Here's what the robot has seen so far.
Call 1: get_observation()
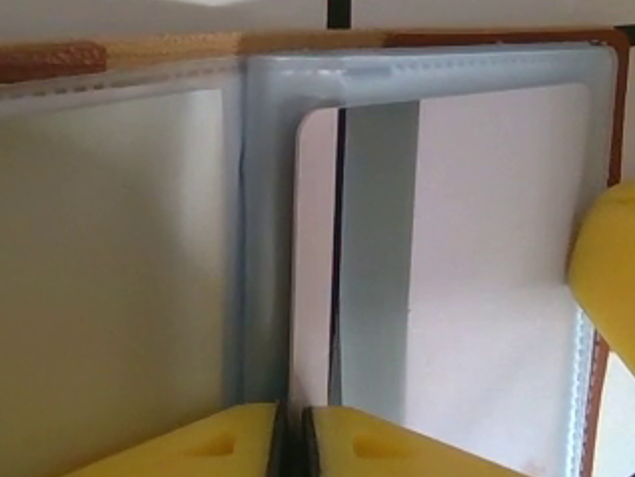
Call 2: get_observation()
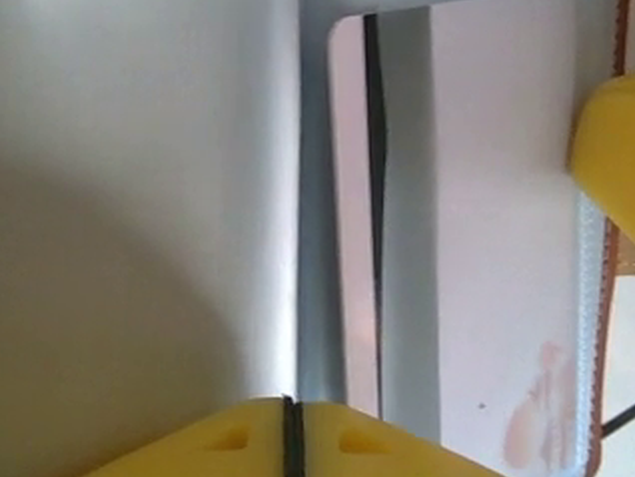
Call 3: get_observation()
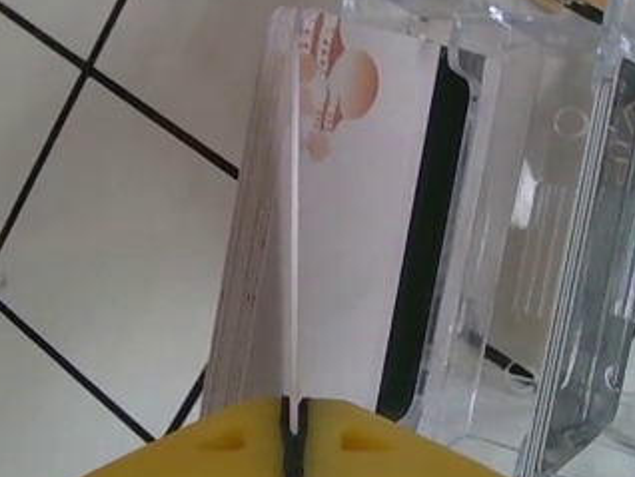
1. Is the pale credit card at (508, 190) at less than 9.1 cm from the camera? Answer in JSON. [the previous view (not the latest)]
{"value": false}
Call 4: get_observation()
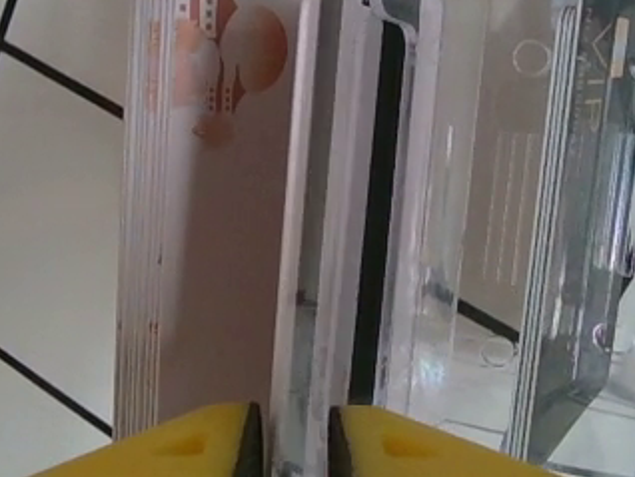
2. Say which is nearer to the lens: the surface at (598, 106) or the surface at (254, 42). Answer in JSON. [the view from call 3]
{"value": "surface at (598, 106)"}
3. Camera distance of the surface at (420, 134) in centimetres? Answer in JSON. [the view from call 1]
{"value_cm": 10.1}
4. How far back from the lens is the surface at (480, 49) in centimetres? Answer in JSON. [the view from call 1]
{"value_cm": 10.9}
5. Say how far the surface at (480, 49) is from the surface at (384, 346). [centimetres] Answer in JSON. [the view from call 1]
{"value_cm": 4.3}
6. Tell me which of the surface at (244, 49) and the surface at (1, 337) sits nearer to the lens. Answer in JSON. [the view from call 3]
{"value": "surface at (244, 49)"}
